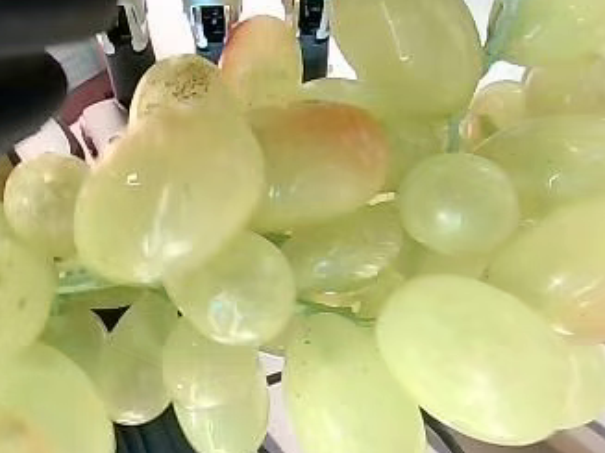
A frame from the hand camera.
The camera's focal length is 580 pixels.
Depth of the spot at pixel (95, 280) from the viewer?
Approx. 0.101 m.

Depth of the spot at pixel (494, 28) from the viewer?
Approx. 0.108 m.

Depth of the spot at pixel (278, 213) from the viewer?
Approx. 0.095 m.

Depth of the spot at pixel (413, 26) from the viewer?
Approx. 0.090 m.

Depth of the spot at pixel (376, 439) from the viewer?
Approx. 0.105 m.

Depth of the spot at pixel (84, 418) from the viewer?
Approx. 0.096 m.

